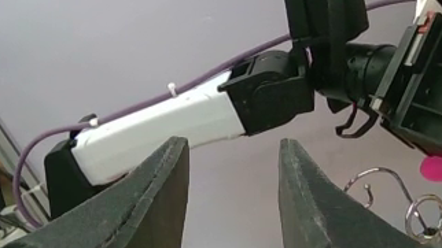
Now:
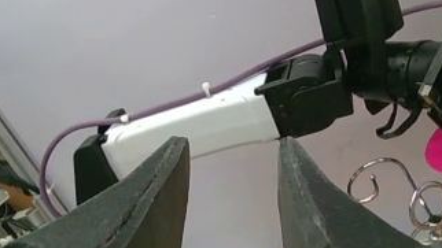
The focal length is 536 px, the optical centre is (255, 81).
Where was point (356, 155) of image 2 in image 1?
[347, 162]
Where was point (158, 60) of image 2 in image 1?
[153, 60]
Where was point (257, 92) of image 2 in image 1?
moved
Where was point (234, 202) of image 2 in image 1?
[223, 204]
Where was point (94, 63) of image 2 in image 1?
[88, 61]
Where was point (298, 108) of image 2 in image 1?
moved
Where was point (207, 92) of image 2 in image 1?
moved
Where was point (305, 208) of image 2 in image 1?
on the gripper
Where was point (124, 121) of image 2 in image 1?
moved
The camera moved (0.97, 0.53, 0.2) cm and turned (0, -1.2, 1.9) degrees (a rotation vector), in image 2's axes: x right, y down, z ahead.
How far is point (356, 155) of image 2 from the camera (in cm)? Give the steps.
In image 1: (347, 162)
Lens distortion: small
Corrected for the turn = (347, 162) rotated by (0, 1.2, -1.9) degrees = (361, 159)
Disparity in x = 361 - 356 = 5 px, too small to triangulate
Depth ≈ 89.8 cm
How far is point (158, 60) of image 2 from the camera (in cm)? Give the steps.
In image 1: (153, 60)
Lens distortion: small
Corrected for the turn = (153, 60) rotated by (0, 1.2, -1.9) degrees = (164, 63)
Disparity in x = 164 - 158 = 6 px, too small to triangulate
Depth ≈ 86.7 cm
